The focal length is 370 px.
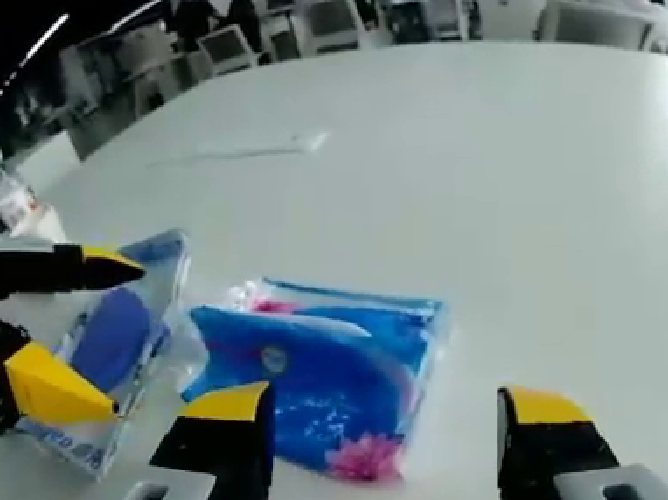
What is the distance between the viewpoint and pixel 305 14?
2.34 m

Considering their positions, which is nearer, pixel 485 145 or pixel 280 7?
pixel 485 145

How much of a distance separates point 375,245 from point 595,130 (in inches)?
11.68

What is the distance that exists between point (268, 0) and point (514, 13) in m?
2.65

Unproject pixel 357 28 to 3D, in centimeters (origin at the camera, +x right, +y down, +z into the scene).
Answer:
(12.9, -154.4, 226.3)

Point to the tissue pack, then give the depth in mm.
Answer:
[312,369], 184 mm

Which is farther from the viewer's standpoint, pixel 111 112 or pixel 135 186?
pixel 111 112

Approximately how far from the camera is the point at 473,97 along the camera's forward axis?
1.522 ft

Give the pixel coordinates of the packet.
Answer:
(151, 273)

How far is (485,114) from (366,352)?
363 millimetres

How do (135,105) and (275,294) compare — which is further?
(135,105)

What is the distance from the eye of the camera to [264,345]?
194mm

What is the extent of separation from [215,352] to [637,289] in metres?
0.26

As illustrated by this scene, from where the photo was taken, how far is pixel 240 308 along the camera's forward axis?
22.5 cm

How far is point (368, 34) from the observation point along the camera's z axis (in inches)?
92.28

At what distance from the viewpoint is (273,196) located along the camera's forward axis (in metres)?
0.37

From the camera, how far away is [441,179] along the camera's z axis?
31.8 centimetres

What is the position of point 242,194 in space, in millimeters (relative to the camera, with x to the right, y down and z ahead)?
(-99, -58, 388)

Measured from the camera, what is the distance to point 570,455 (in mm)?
60
